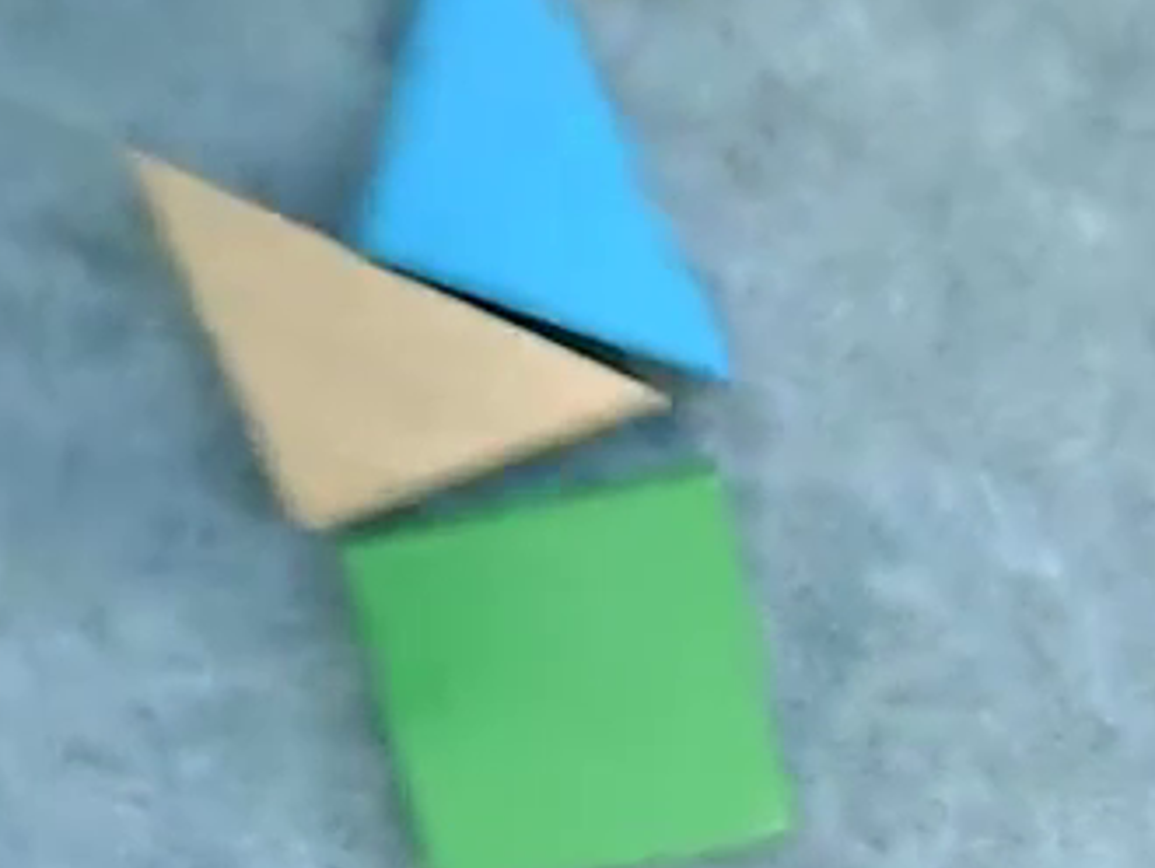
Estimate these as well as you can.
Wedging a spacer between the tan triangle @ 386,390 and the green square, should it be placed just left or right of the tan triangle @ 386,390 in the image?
right
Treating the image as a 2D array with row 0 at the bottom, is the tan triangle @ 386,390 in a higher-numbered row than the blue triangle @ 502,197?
no
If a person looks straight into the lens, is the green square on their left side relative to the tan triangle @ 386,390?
yes
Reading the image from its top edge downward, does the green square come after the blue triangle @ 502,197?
yes
